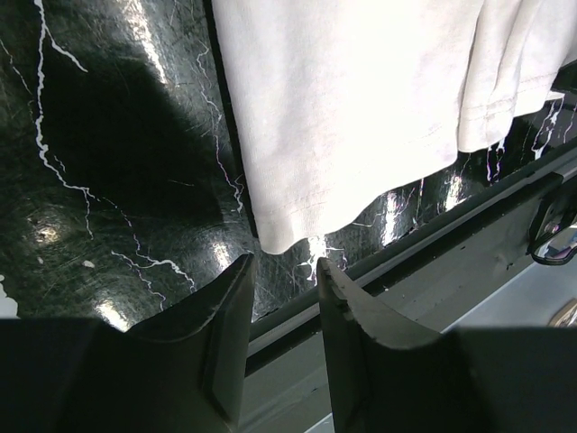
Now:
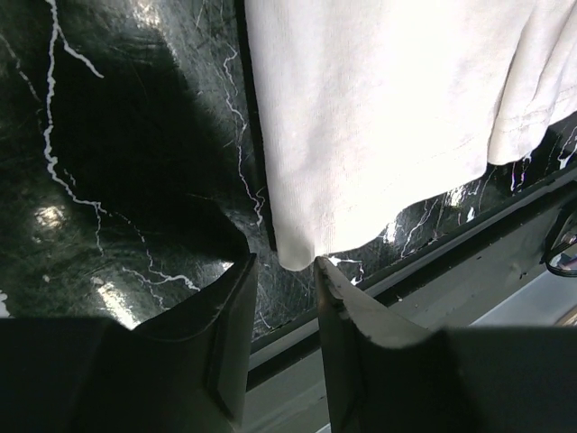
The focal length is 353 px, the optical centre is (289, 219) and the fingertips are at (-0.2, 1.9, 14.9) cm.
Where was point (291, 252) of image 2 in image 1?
[271, 236]
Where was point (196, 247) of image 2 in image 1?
[181, 232]
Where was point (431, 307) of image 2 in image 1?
[419, 298]
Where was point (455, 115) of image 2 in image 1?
[421, 104]
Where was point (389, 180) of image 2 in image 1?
[361, 167]
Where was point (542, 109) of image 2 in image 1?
[506, 98]
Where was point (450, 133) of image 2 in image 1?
[417, 121]
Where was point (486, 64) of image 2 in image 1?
[445, 56]
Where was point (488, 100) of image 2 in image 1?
[451, 90]
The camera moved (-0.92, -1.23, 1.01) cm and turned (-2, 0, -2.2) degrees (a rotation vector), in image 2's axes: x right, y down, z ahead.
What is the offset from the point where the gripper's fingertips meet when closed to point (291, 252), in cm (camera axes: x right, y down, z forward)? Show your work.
Same point in image 1: (271, 236)
Lens distortion: small
With the camera's turn undone = (271, 236) rotated by (2, 0, 2.2) degrees = (271, 223)
Shift in y = 223 - 252 = -29 px
Pixels from centre = 223 - 219 = 4 px
Depth = (focal length × move down - pixels from centre × move ahead) / shift = (353 × (-1.23) - 4 × 1.01) / (-29) = (-434.19 - 4.04) / (-29) = -438.23 / (-29) = 15.1 cm
Right of the camera = (x - centre x) × depth / focal length = (291 - 289) × 15.1 / 353 = 0.1 cm
Down from the camera = (y - centre y) × depth / focal length = (252 - 219) × 15.1 / 353 = 1.4 cm
Offset = (right, down, depth) - fingertips = (0.1, 1.4, 15.1) - (-0.2, 1.9, 14.9) = (0.3, -0.5, 0.2) cm
If I closed now, would that point be between the fingertips? maybe
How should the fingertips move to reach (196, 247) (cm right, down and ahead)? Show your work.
Same point in image 1: (181, 232)
Lens distortion: small
With the camera's turn undone = (181, 232) rotated by (2, 0, 2.2) degrees = (181, 216)
Shift in y = 216 - 247 = -31 px
Pixels from centre = 216 - 219 = -3 px
Depth = (focal length × move down - pixels from centre × move ahead) / shift = (353 × (-1.23) - (-3) × 1.01) / (-31) = (-434.19 - (-3.03)) / (-31) = -431.16 / (-31) = 13.9 cm
Right of the camera = (x - centre x) × depth / focal length = (196 - 289) × 13.9 / 353 = -3.7 cm
Down from the camera = (y - centre y) × depth / focal length = (247 - 219) × 13.9 / 353 = 1.1 cm
Offset = (right, down, depth) - fingertips = (-3.7, 1.1, 13.9) - (-0.2, 1.9, 14.9) = (-3.5, -0.8, -1.0) cm
If I closed now, would that point be between the fingertips? maybe
